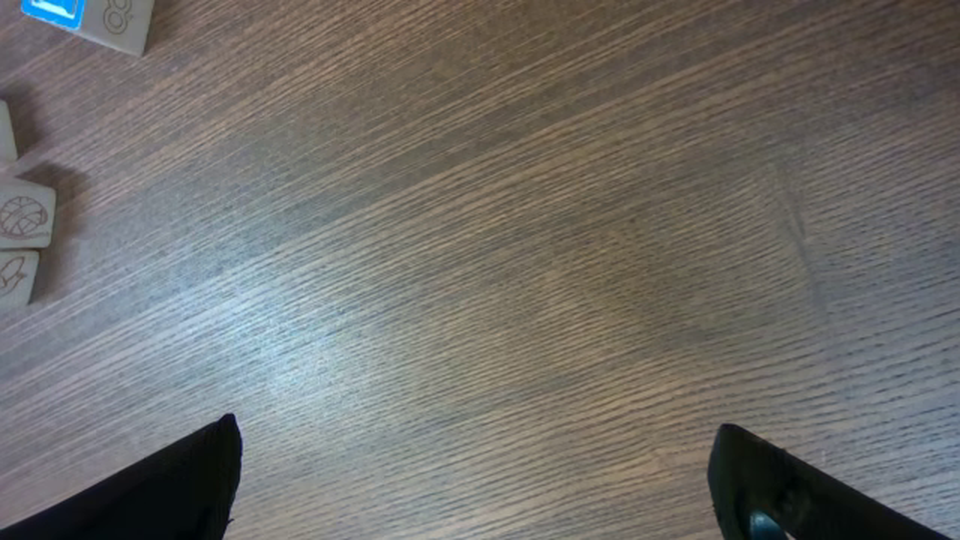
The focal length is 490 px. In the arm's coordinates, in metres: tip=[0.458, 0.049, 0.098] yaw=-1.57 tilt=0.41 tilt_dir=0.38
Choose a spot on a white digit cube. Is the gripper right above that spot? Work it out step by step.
White digit cube: at (27, 200)
Going straight down, the gripper lands at: (517, 342)
Error right in the picture ~ -0.227 m
Error up in the picture ~ 0.059 m
Picture right, in the arm's axes = (cos(yaw), sin(yaw)) = (cos(-1.57), sin(-1.57)) = (0.001, -1.000)
Picture up, in the arm's axes = (-sin(yaw), cos(yaw)) = (1.000, 0.001)
Move = error right * picture right + error up * picture up = -0.227 * (0.001, -1.000) + 0.059 * (1.000, 0.001) = (0.059, 0.227) m
New position = tip + move = (0.458, 0.049) + (0.059, 0.227) = (0.517, 0.276) m
Length of the move = sqrt(0.059**2 + 0.227**2) = 0.235 m
Lined up (within 0.02 m)? 0.235 >= 0.02, so no
